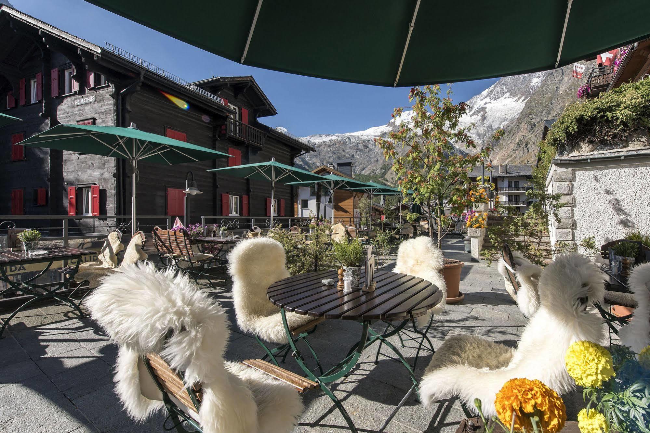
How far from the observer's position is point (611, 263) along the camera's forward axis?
105 inches

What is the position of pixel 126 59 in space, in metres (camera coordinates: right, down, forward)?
(-6.43, -5.06, 9.88)

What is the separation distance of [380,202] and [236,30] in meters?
45.2

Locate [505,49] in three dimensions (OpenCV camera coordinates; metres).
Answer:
(1.02, -0.94, 1.72)

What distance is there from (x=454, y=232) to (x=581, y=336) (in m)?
21.4

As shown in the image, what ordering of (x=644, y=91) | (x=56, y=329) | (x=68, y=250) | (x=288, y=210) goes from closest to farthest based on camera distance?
(x=56, y=329) → (x=68, y=250) → (x=644, y=91) → (x=288, y=210)

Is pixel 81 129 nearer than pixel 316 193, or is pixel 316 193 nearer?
pixel 81 129

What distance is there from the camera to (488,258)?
529 centimetres

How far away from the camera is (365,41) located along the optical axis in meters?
1.72

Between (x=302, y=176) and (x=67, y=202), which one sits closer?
(x=302, y=176)

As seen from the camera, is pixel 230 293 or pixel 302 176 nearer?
pixel 230 293

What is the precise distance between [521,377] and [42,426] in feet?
8.43

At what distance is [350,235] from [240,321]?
18.9ft

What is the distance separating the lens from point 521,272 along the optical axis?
222 cm

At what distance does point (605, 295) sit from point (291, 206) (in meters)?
18.5

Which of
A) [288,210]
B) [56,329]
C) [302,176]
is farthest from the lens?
[288,210]

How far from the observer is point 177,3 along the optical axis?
1.31m

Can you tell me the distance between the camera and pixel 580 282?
129 cm

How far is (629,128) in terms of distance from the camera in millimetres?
5832

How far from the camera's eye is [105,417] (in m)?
1.84

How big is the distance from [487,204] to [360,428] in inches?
395

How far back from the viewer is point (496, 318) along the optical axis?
3627mm

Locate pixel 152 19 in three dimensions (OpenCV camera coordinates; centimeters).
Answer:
(-74, -85, 131)
